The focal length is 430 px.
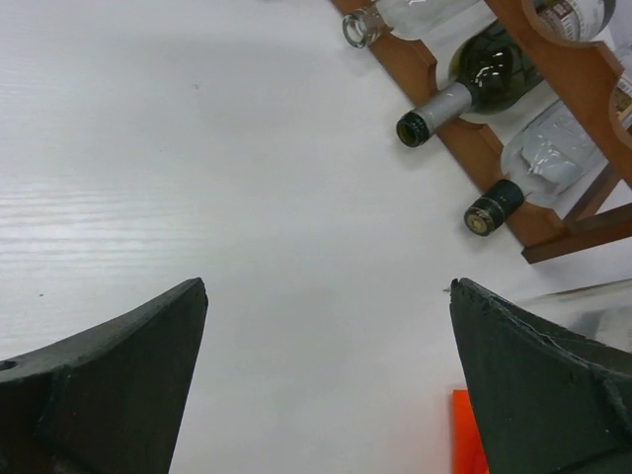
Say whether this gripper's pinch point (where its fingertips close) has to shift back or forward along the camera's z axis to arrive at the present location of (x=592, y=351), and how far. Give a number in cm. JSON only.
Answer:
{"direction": "back", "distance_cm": 6.7}

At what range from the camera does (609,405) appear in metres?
0.062

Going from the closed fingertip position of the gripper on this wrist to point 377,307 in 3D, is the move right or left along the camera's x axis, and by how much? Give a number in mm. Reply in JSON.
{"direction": "right", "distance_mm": 44}

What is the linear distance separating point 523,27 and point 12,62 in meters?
0.344

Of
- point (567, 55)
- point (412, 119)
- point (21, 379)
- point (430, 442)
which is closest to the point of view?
point (21, 379)

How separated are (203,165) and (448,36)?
0.272 metres

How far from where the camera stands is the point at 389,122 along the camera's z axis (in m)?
0.385

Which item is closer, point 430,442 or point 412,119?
point 430,442

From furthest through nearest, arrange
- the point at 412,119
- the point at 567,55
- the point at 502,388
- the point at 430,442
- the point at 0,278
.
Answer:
the point at 412,119
the point at 430,442
the point at 567,55
the point at 0,278
the point at 502,388

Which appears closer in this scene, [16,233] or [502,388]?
[502,388]

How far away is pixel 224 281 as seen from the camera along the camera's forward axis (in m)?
0.295

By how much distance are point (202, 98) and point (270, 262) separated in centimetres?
13.6

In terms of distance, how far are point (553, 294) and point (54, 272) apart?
408 millimetres

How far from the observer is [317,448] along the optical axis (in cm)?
28.5

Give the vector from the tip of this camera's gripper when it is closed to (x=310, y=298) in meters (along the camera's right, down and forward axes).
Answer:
(-0.008, 0.028, 0.163)

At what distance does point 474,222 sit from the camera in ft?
1.146

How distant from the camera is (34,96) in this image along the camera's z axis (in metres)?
0.287

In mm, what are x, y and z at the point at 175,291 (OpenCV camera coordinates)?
(-41, 16, 127)

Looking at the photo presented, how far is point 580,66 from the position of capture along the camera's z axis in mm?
275

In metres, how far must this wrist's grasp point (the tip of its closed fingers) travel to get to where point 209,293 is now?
0.160

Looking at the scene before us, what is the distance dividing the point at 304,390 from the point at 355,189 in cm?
16.2

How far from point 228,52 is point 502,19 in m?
0.208

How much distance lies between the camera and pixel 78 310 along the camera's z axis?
26.1 cm

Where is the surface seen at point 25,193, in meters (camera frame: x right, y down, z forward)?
(-0.180, -0.027, 0.269)

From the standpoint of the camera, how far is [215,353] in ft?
0.920

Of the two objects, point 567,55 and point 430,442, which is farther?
point 430,442

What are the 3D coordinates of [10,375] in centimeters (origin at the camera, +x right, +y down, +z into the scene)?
(-4.8, 2.2, 6.8)
